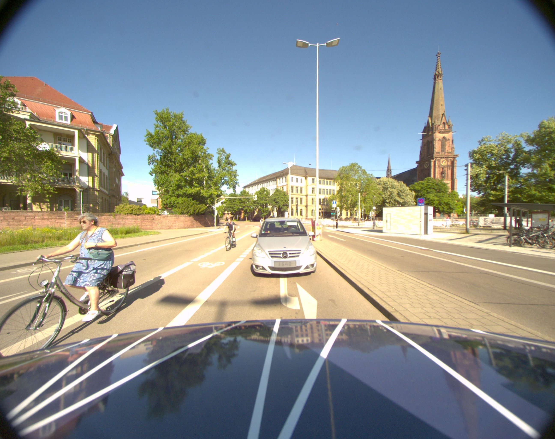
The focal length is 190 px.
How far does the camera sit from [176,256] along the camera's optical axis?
9.31 meters

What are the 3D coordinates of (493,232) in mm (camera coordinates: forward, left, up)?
(22244, -24492, -1187)

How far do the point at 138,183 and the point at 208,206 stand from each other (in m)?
57.8

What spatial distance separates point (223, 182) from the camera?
122ft

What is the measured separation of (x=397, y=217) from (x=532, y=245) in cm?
973

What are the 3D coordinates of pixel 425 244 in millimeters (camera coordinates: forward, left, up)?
(12639, -9526, -1460)

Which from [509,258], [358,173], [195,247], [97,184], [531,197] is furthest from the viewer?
[358,173]

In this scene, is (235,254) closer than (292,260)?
No

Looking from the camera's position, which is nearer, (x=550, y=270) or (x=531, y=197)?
(x=550, y=270)

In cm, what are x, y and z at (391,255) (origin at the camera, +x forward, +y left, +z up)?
(880, -509, -151)

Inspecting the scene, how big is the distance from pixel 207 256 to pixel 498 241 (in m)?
20.1

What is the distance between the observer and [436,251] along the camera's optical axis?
10.1 metres

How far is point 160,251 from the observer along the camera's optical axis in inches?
429

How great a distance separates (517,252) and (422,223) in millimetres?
9042

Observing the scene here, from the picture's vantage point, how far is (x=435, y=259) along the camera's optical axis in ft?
26.1

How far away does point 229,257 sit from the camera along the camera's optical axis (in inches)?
338

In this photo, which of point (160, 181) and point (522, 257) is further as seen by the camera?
point (160, 181)

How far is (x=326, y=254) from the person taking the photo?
804cm

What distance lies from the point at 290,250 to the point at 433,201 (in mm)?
95150

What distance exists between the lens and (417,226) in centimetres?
1870

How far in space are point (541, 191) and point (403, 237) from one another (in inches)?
1670

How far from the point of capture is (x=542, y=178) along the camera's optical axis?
34862mm

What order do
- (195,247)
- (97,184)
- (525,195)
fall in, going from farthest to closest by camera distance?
(525,195) → (97,184) → (195,247)
